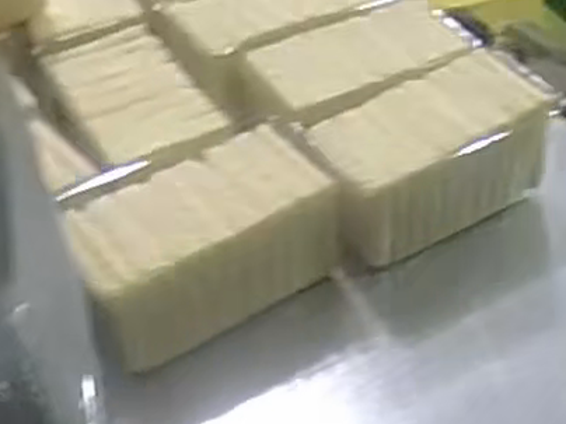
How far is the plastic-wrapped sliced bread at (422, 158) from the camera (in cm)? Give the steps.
Opposite edges: (339, 199), (550, 103)
True size ≈ 19.3 cm
Apparent size = √((550 - 339)² + (199 - 103)²) = 232 px
Focal length ≈ 960 px
Distance from the camera = focal length × true size / apparent size = 960 × 19.3 / 232 = 79.9 cm
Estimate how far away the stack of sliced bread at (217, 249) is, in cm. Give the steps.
Opposite edges: (92, 296), (337, 188)
True size ≈ 20.3 cm
Apparent size = √((337 - 92)² + (296 - 188)²) = 268 px
Distance from the camera = focal length × true size / apparent size = 960 × 20.3 / 268 = 72.7 cm
